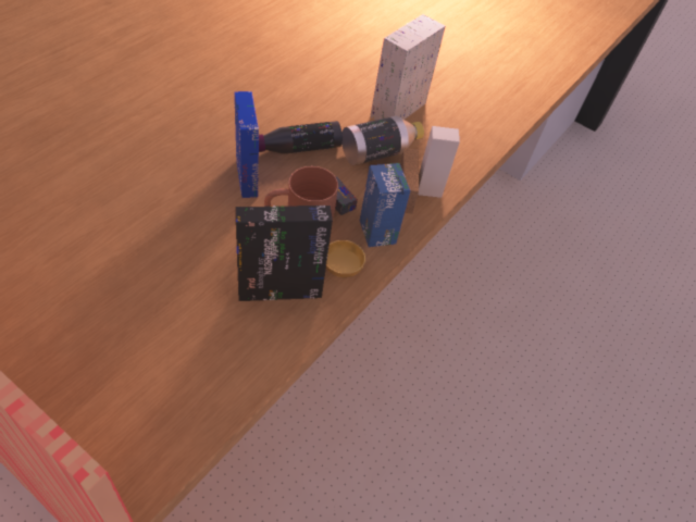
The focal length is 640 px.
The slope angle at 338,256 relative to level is 1 degree.
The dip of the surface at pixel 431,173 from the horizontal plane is 90 degrees.
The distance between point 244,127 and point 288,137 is 16 cm.
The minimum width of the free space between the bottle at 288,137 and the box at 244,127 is 1 cm.
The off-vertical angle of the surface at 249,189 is 0 degrees.
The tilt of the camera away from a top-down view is 39 degrees.
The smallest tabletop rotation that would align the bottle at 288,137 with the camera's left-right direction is 17 degrees.
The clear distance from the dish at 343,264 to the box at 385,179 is 2 cm.
